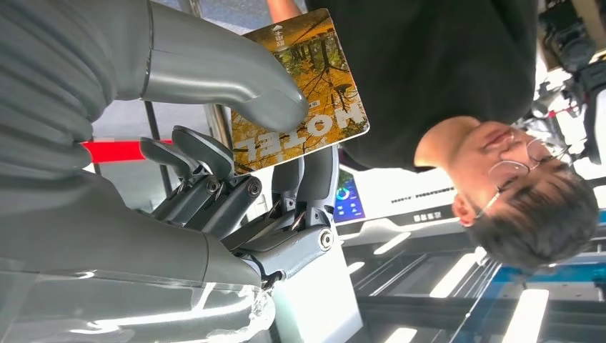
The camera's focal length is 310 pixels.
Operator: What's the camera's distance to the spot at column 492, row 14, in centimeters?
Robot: 57.6 centimeters or so.
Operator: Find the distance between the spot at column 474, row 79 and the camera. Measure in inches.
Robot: I'd estimate 22.7 inches.
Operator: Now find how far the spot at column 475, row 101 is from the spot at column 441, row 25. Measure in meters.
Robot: The distance is about 0.158 meters.
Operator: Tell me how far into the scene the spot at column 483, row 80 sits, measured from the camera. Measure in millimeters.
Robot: Roughly 580 millimeters.
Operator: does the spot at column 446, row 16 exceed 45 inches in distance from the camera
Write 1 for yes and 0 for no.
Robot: 0
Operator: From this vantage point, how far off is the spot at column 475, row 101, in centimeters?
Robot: 58.4 centimeters from the camera.
